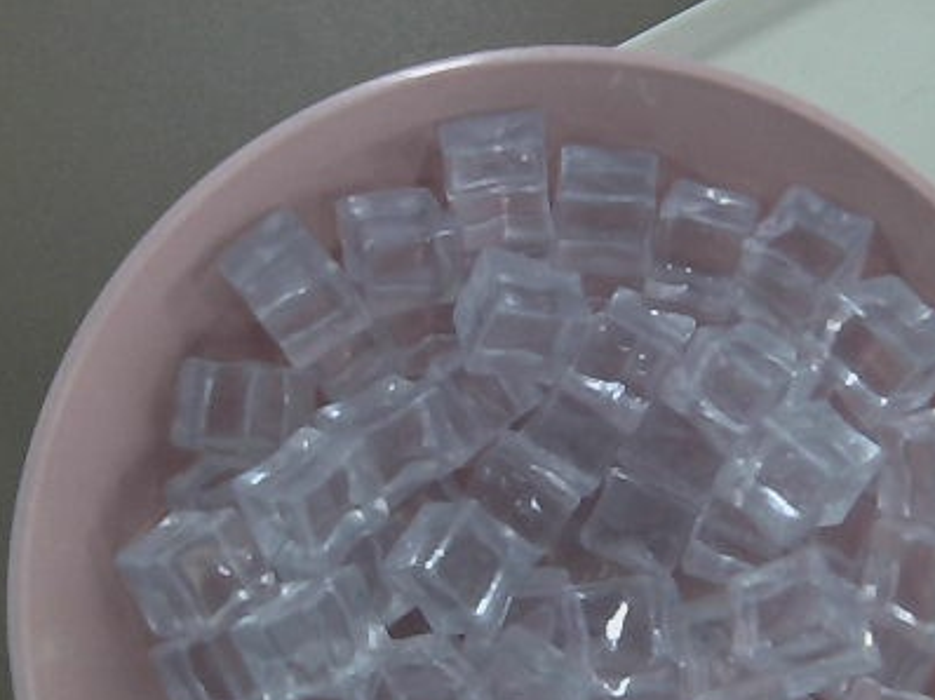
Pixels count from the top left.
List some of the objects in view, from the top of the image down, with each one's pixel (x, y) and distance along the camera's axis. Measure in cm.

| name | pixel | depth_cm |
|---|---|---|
| clear ice cube | [494, 163] | 22.9 |
| clear ice cube | [604, 205] | 23.3 |
| clear ice cube | [806, 247] | 22.5 |
| clear ice cube | [402, 250] | 23.2 |
| clear ice cube | [515, 315] | 23.3 |
| clear ice cube | [454, 562] | 23.7 |
| clear ice cube | [184, 571] | 22.5 |

